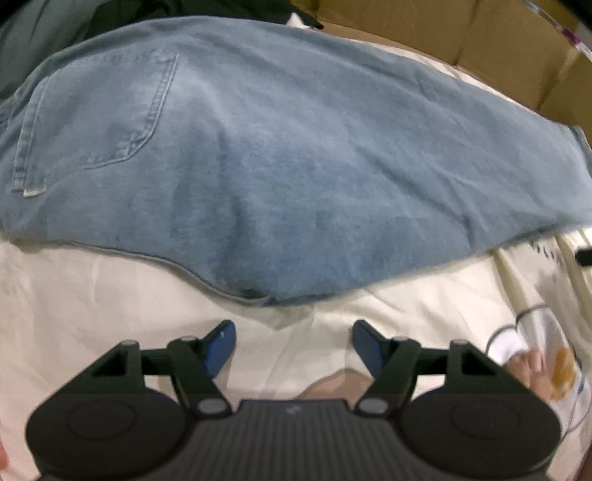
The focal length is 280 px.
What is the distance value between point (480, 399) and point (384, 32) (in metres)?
0.644

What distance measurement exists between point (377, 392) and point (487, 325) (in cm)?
17.5

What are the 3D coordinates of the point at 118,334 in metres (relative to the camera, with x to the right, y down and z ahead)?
(-0.121, 0.055, 0.151)

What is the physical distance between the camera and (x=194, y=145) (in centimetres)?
17.6

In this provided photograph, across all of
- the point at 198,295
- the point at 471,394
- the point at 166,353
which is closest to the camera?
the point at 471,394

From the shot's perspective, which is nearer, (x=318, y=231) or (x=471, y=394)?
(x=471, y=394)

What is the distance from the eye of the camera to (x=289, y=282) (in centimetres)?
16.3

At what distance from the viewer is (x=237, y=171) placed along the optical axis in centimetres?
17.6

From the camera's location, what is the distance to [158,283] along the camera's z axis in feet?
0.537

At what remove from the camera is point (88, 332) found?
150mm

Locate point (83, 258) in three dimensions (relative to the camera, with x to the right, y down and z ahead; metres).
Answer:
(-0.169, 0.004, 0.167)

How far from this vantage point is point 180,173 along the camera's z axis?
0.573ft

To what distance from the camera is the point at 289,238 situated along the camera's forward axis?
168 millimetres

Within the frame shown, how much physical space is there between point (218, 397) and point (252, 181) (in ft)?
0.464

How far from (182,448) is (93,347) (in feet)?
0.526

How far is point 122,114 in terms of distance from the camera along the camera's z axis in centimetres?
17.1

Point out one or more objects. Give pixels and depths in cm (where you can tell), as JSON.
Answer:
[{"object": "cream bedsheet", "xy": [92, 296], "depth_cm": 15.8}, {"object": "jeans", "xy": [281, 155]}]

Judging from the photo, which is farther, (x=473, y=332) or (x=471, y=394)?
(x=473, y=332)
